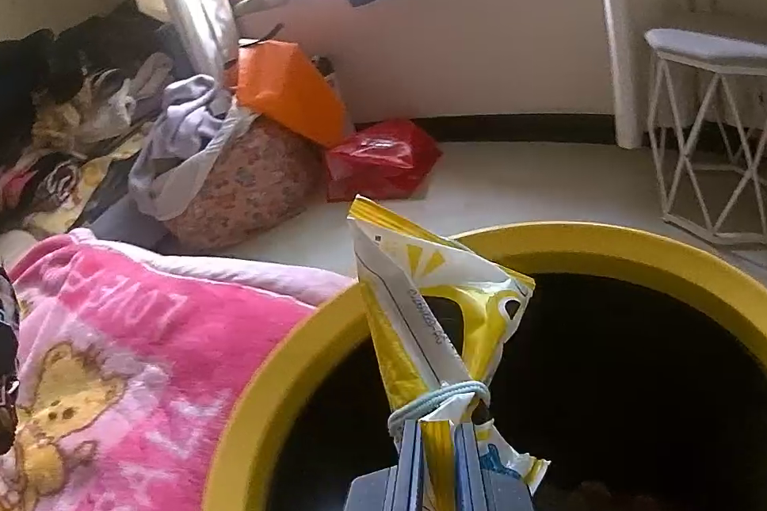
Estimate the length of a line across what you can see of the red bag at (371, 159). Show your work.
Actual span ≈ 36.3 cm
Opposite edges: (325, 162), (439, 157)
Span in the image = sqrt((439 - 325)^2 + (162 - 157)^2) = 114 px
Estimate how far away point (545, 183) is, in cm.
128.5
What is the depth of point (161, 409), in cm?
29.1
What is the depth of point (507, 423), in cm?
32.2
